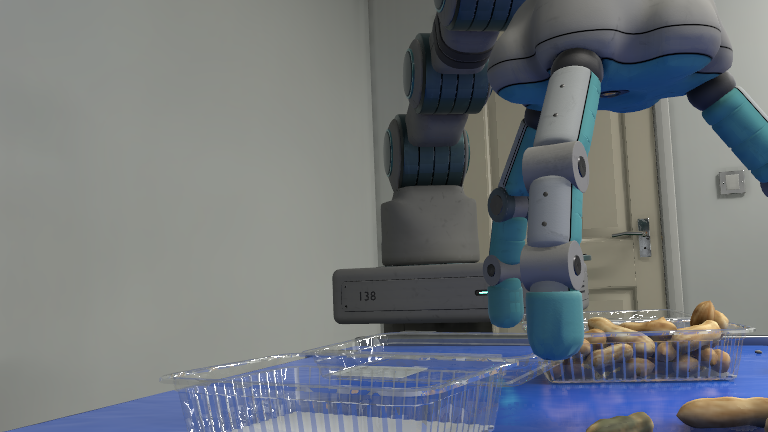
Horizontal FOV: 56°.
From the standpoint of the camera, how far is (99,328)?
168.6 cm

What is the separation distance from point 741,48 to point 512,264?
2.69 m

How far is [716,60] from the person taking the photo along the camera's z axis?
358 mm

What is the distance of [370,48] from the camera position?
332.6 cm

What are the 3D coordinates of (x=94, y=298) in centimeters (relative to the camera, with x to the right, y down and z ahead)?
(-66.9, 19.1, 167.8)

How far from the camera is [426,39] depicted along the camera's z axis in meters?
0.95

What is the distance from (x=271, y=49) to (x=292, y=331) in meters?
0.97

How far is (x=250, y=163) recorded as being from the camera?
2331mm

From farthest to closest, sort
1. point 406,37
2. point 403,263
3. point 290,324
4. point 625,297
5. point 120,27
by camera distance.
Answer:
1. point 406,37
2. point 625,297
3. point 290,324
4. point 120,27
5. point 403,263

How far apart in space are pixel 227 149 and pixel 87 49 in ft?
1.91

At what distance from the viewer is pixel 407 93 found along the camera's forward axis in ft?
3.22

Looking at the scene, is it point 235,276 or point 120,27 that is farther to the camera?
point 235,276

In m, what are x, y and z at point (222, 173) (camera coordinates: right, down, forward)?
(-0.486, -0.128, 2.184)

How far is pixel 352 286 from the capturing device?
1.03 meters

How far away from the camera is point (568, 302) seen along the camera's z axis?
0.28 m

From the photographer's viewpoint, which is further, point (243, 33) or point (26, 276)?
point (243, 33)

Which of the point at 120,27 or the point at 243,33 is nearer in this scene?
the point at 120,27

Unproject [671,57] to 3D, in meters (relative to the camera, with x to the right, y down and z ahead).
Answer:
(0.130, -0.072, 0.328)

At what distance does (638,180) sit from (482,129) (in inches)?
26.44

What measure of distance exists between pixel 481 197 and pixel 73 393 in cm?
190.4

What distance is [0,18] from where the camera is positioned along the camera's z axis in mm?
1493

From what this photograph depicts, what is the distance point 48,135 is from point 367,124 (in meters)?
1.80

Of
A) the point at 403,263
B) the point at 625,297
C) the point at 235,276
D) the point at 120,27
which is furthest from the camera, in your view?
the point at 625,297
